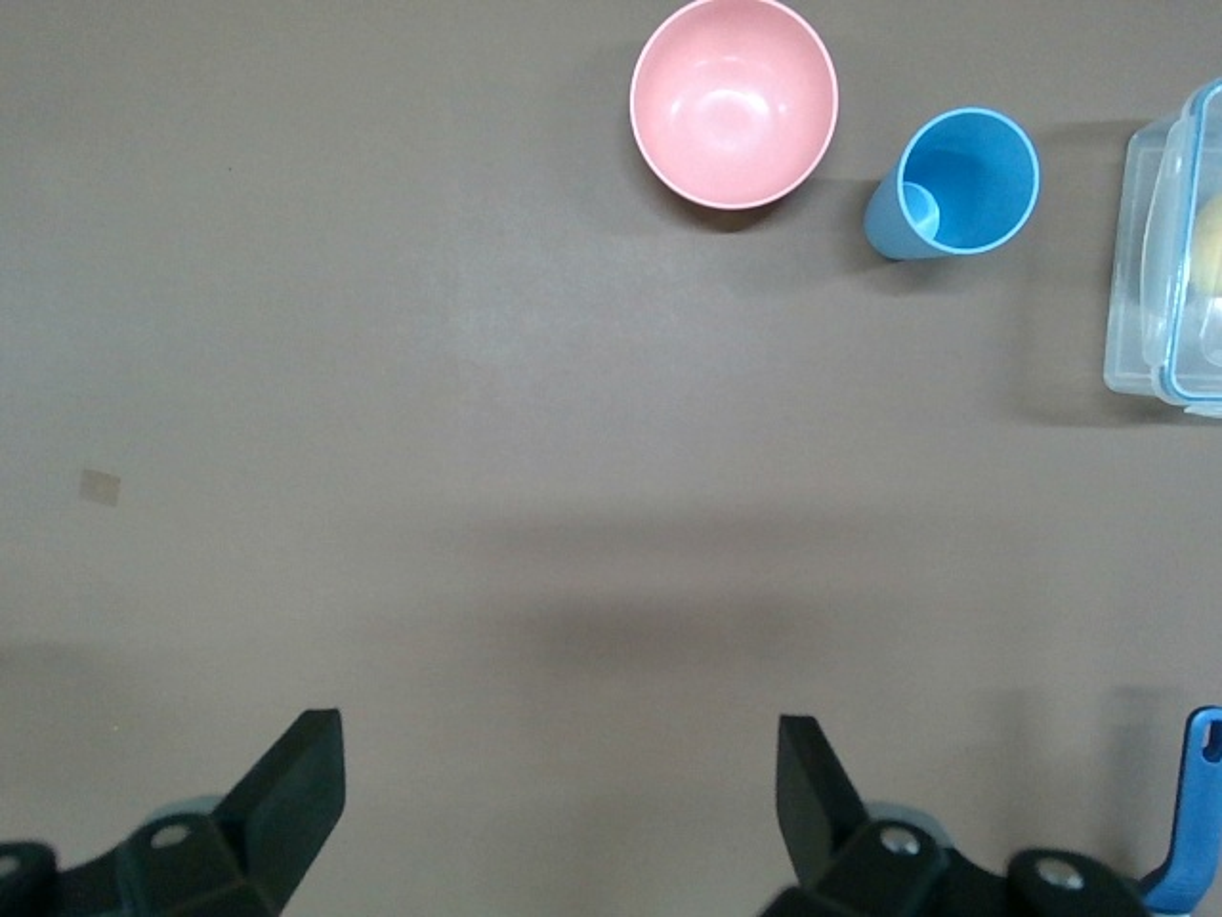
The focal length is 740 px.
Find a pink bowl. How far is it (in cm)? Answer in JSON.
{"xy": [734, 102], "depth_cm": 51.8}
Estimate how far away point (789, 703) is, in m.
0.576
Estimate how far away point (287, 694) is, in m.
0.580
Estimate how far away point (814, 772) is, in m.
0.124
